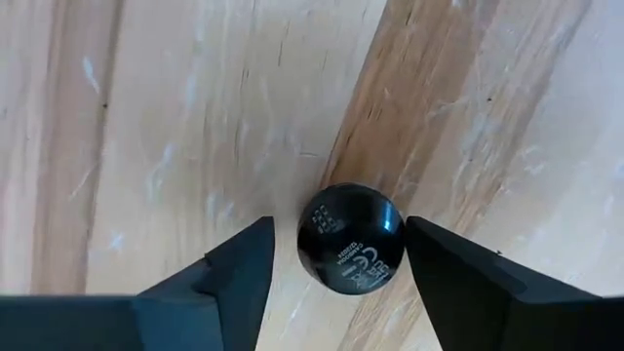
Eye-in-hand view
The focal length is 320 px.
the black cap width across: 3.4 centimetres
